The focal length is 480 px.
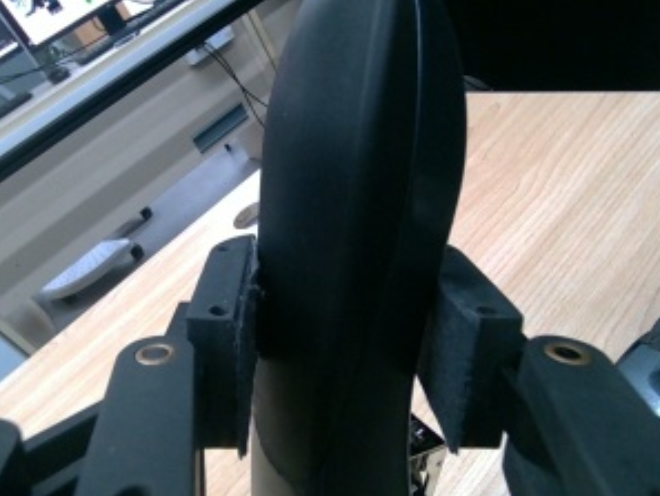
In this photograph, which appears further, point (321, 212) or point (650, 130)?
point (650, 130)

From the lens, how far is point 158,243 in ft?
6.311

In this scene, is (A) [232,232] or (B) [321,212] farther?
(A) [232,232]

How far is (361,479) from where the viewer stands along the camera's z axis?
0.087m

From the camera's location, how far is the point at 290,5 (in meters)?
1.602

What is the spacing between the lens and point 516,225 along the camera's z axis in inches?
14.25

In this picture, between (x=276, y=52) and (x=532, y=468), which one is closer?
(x=532, y=468)

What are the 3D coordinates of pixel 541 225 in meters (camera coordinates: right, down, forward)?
(0.146, -0.015, 0.352)

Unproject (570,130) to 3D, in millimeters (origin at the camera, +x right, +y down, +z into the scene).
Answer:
(197, -98, 420)

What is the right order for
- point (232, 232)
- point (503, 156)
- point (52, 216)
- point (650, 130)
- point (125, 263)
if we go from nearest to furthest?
point (650, 130)
point (503, 156)
point (232, 232)
point (52, 216)
point (125, 263)

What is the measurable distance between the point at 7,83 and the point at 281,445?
198.0 cm

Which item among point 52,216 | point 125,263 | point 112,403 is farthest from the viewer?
point 125,263

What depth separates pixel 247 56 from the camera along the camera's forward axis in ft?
5.099

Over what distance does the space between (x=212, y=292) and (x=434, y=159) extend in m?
0.042

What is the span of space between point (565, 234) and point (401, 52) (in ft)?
1.000

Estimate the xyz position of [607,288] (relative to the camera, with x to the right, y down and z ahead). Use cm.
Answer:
(15.9, 2.3, 29.5)

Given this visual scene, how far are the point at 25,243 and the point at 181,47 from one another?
2.331 ft

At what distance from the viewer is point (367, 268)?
0.077 meters

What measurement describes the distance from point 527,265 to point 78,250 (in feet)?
4.620

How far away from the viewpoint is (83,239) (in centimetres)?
141.1

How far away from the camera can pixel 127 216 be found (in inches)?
58.70

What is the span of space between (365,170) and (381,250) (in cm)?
1.3

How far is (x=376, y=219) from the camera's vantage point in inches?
2.95
